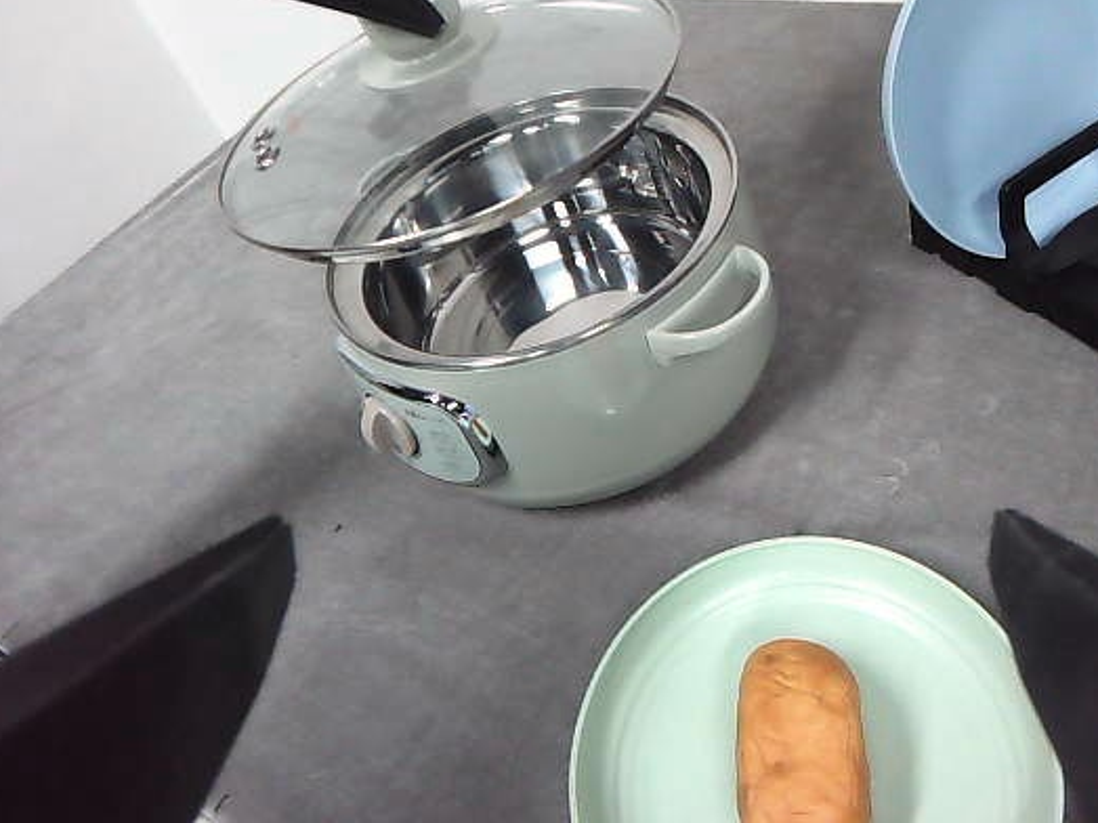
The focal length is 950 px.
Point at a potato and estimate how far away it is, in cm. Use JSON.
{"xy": [803, 733], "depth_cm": 37.3}
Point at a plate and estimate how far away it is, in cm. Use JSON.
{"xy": [664, 719], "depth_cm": 43.4}
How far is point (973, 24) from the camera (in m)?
0.545
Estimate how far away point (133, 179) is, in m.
1.568
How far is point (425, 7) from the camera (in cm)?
49.4
